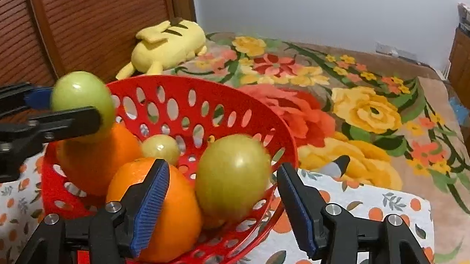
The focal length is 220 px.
Query: Say how far the red perforated basket @ (187, 109) is from the yellow plush toy @ (173, 42). I need it in mm. Number only.
Result: 770
Query: gripper aperture needed for the green fruit @ (233, 172)? I need it in mm. Number only.
Result: 53
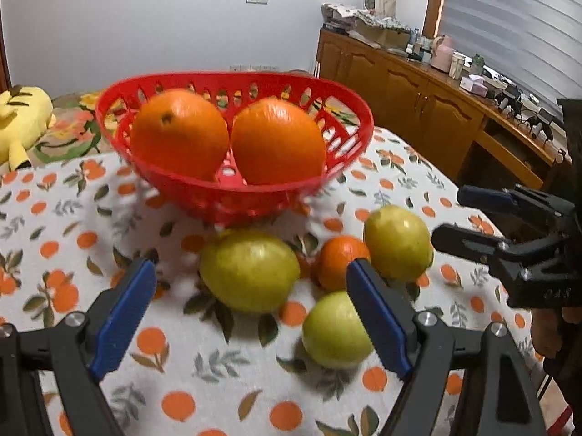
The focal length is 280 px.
Query: Say how far the green fruit @ (251, 270) is from the red basket @ (226, 200). I need it in mm. Number only.
Result: 46
